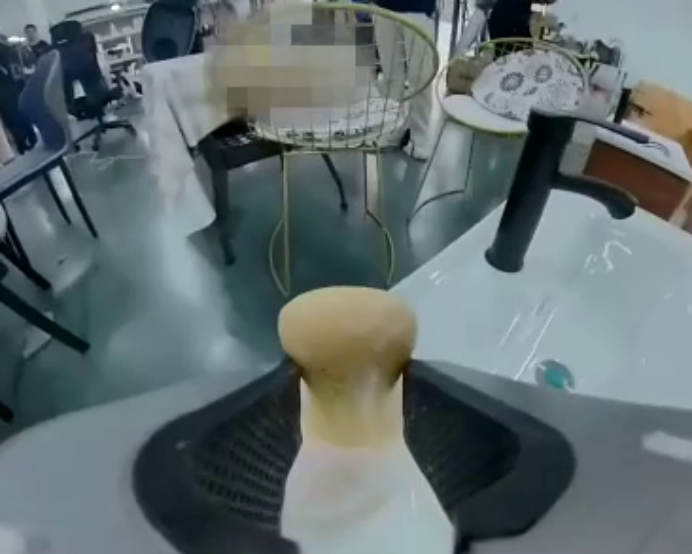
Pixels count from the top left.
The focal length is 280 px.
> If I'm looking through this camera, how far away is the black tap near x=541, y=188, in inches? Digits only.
9.1
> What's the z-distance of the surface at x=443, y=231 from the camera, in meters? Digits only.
1.120
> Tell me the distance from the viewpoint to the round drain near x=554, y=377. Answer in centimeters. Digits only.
33.6
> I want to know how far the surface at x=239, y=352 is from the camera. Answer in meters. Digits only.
0.779
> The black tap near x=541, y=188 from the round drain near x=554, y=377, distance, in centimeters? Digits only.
26.4
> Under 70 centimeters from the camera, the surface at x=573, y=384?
Yes
